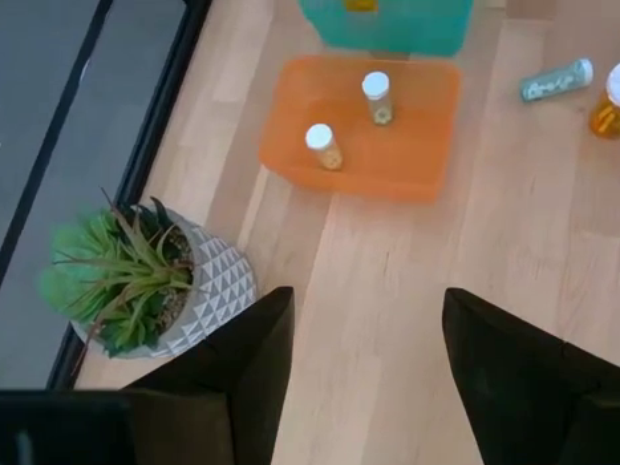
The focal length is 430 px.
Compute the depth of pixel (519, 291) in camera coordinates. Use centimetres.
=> From the look of it, pixel (519, 291) is 39.3 cm from the camera.
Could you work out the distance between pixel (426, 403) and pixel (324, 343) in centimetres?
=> Pixel (426, 403) and pixel (324, 343) sit about 11.2 cm from each other.
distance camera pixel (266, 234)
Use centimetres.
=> Measured from the camera, pixel (266, 234) is 48.2 cm away.
